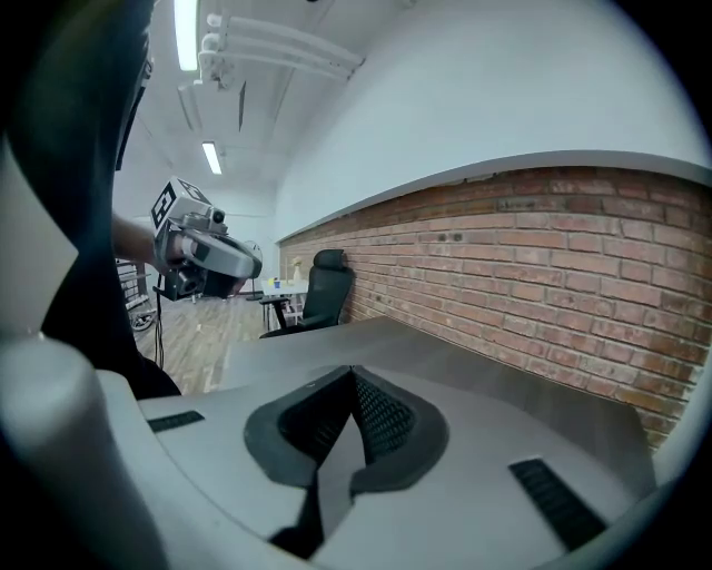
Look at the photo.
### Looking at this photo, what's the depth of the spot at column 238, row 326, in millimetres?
Close to 2285 mm.

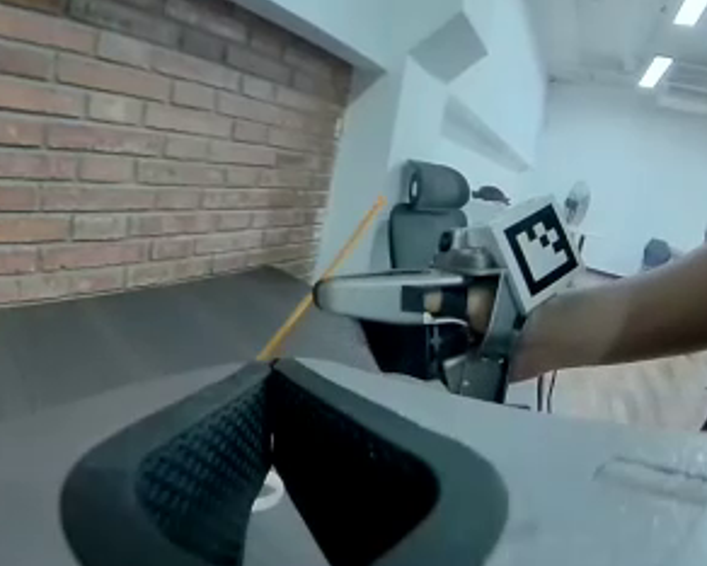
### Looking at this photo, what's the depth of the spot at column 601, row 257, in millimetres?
Close to 4933 mm.

